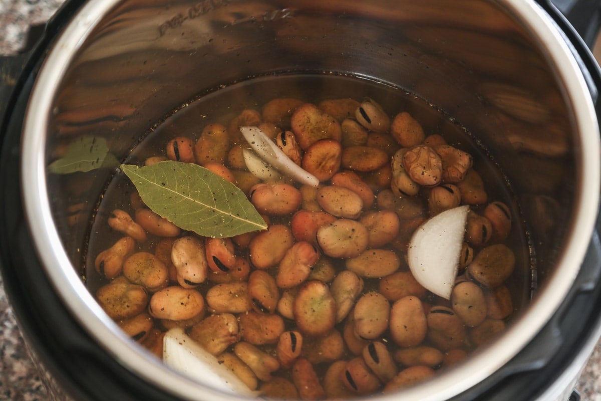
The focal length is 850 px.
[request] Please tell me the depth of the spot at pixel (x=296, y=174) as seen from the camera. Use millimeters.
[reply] Roughly 396 millimeters.
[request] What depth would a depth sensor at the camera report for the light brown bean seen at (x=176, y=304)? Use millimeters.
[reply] Roughly 359 millimeters from the viewpoint.
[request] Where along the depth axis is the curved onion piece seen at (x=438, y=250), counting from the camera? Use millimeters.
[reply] It's roughly 377 millimeters from the lens.
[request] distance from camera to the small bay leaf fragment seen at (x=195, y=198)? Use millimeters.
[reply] Somewhere near 382 millimeters.
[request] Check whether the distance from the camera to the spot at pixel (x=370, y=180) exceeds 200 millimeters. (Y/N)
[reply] Y
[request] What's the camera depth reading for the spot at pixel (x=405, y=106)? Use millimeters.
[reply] Depth: 422 millimeters.
